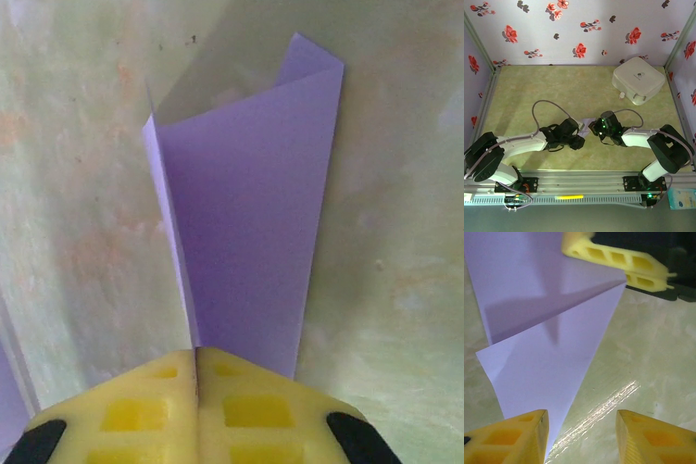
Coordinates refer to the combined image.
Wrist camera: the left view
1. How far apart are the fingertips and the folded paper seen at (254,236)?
43 millimeters
